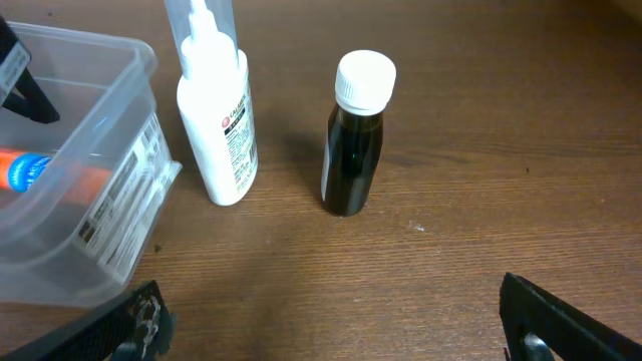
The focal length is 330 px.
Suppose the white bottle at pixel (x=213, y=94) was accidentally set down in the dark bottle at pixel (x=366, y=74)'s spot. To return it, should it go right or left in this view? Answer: Left.
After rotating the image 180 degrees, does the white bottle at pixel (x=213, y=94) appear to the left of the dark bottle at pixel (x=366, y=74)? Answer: No.
